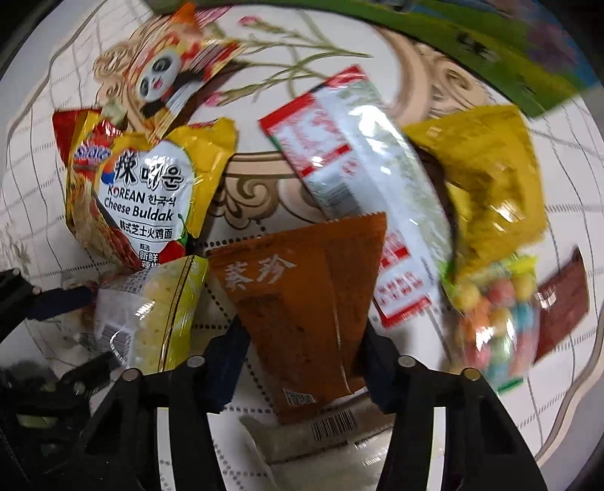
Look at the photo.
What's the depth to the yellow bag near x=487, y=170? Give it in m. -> 0.076
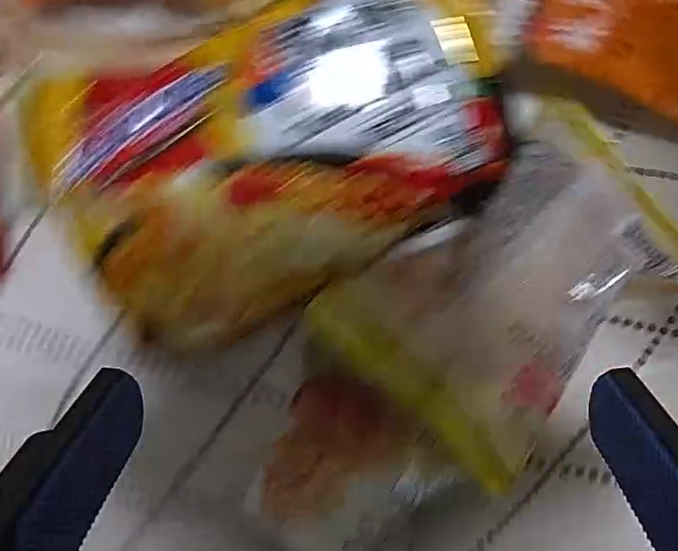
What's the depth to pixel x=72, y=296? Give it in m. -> 0.158
